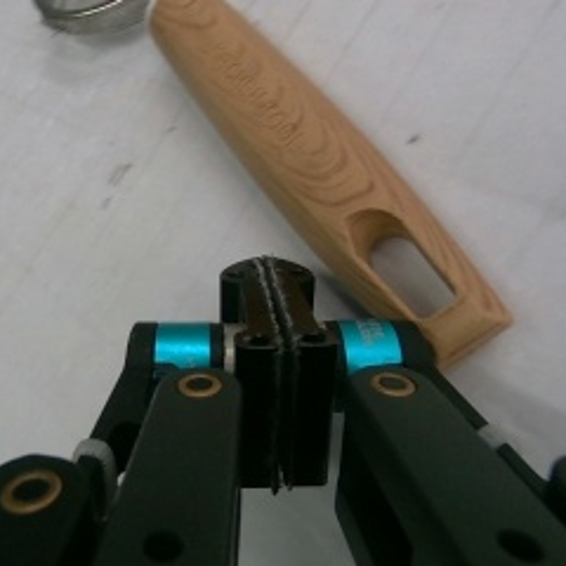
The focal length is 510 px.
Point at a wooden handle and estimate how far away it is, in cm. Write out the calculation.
Position in the image: (350, 206)
Edge pixels: (281, 207), (363, 137)
Size in the image = sqrt((363 - 281)^2 + (207 - 137)^2) = 108 px
Physical size: about 2.1 cm
Depth = focal length * physical size / size in the image = 510 * 2.1 / 108 = 9.9 cm
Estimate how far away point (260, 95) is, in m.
0.11
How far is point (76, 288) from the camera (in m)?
0.15
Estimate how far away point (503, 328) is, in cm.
8.9
